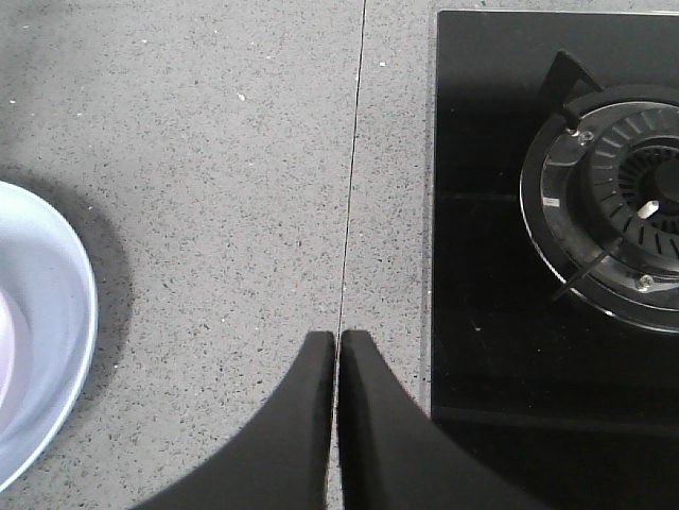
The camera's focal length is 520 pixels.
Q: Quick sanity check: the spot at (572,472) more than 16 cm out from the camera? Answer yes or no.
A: Yes
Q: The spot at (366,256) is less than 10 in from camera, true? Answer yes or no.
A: No
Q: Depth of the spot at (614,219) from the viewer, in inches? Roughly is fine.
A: About 13 in
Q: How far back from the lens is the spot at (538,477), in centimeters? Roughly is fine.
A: About 30 cm
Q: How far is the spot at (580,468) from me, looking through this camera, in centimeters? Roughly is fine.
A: About 30 cm
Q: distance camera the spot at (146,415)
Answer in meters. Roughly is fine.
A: About 0.33 m
